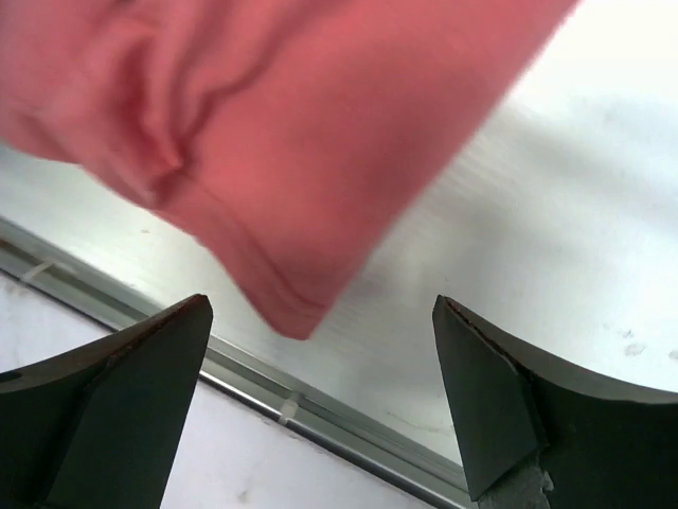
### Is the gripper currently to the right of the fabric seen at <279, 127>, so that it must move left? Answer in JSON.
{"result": true}

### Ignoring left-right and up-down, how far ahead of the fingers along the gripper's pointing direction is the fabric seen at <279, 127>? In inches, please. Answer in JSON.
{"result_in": 2}

